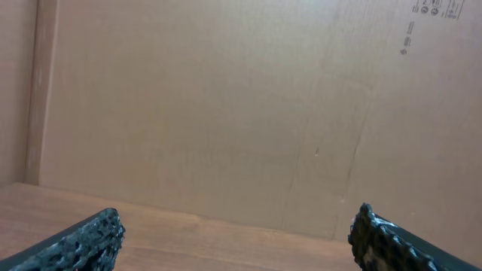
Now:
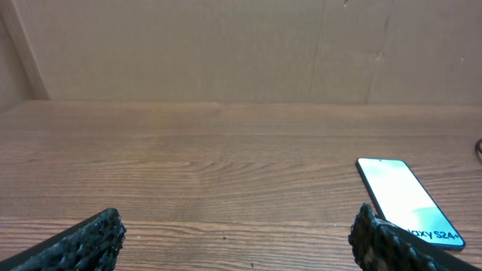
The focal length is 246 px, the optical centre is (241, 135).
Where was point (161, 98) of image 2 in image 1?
[146, 203]
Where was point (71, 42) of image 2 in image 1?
[82, 141]
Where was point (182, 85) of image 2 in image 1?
[169, 194]
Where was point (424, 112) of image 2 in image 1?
hidden
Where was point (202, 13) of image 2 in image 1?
[200, 141]
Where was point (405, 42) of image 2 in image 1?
[365, 191]
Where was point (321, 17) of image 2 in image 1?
[297, 161]
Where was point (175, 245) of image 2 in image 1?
out of view
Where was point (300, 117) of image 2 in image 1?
[270, 246]
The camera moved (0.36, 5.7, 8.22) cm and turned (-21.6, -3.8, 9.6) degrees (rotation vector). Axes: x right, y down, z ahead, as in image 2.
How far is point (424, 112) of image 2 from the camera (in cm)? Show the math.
Same point in image 1: hidden, so can't triangulate
Estimated depth ≈ 57.5 cm
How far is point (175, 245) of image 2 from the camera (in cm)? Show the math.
Same point in image 1: out of view, so can't triangulate
Estimated depth ≈ 27.3 cm
